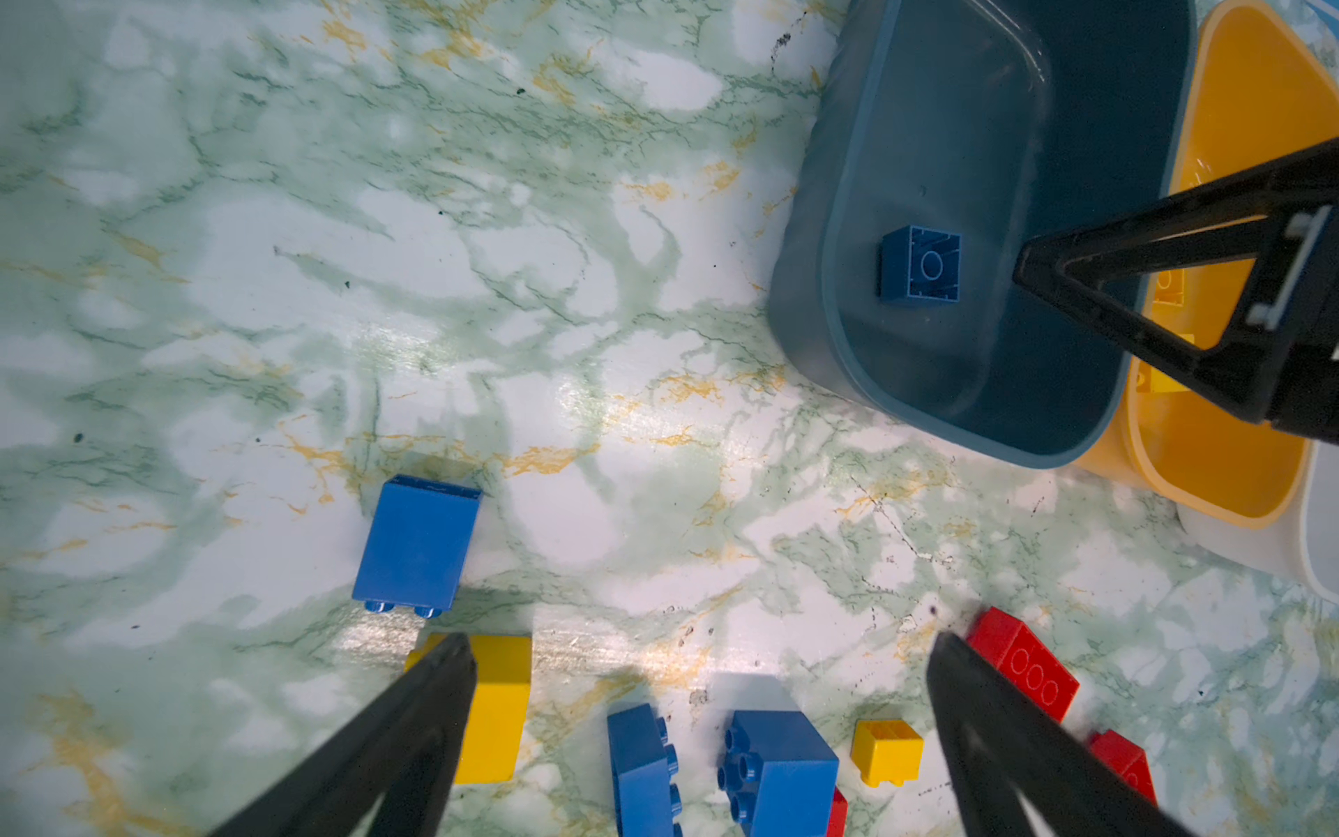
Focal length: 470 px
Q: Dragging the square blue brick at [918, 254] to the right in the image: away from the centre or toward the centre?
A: Away from the centre
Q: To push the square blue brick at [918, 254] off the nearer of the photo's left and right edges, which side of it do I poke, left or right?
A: Left
